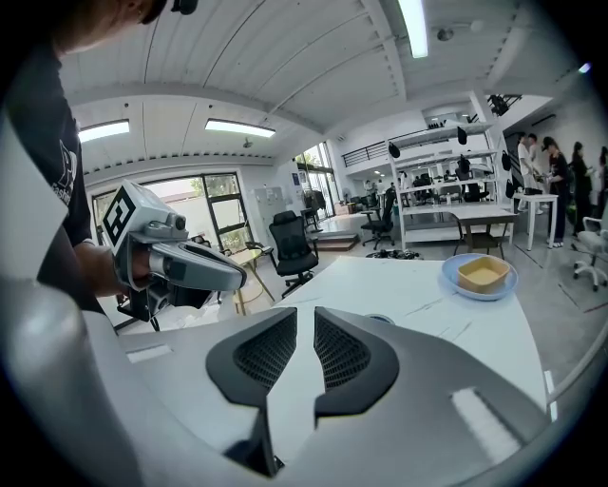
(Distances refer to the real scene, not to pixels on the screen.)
distance from the spot at (303,173) to the spot at (379,124) is roughly 5.02 m
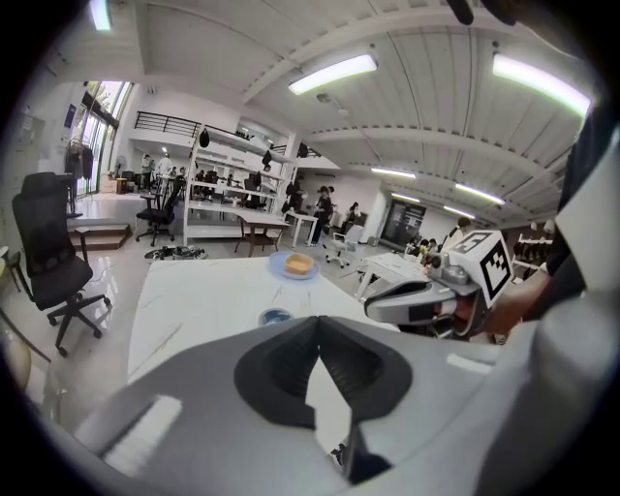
distance from the spot at (227,120) to the spot at (382,229) is roughly 9.22 m
